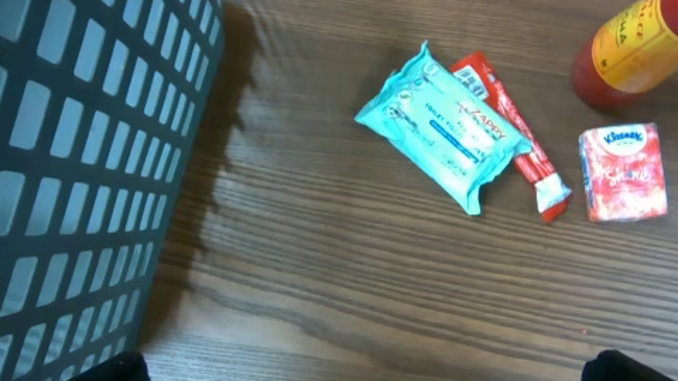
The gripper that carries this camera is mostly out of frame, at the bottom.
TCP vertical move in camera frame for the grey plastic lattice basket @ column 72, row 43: Up.
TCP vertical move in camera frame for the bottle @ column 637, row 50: Up.
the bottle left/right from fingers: Right 0.172 m.
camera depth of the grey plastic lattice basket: 0.190 m.
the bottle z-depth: 0.296 m.
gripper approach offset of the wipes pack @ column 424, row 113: 0.287 m.
